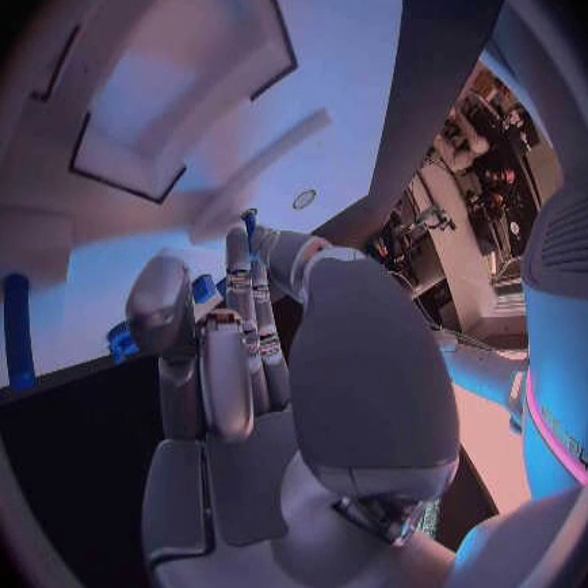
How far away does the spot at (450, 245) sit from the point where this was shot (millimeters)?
1992 mm from the camera.
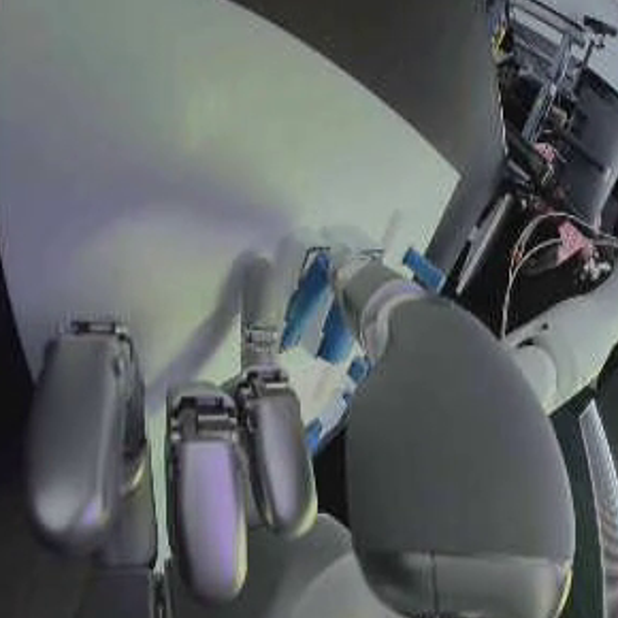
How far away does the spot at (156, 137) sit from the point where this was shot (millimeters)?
69 mm from the camera.
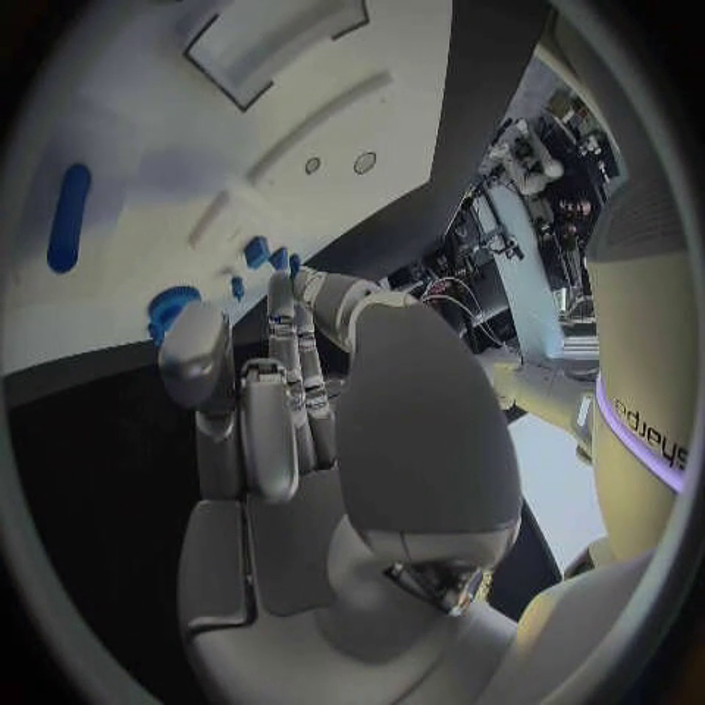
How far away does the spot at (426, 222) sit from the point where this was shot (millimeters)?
360 mm from the camera.
